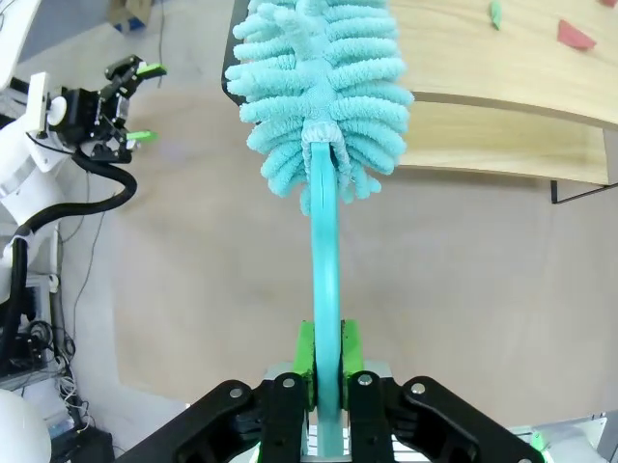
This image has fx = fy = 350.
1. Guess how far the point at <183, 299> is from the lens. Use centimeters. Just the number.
62.2
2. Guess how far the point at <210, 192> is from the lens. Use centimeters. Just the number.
60.5
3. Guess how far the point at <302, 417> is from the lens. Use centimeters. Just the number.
8.7
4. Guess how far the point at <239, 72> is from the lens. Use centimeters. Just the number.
12.5
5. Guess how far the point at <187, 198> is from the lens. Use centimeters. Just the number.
62.0
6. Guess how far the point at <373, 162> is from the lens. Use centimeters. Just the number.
13.3
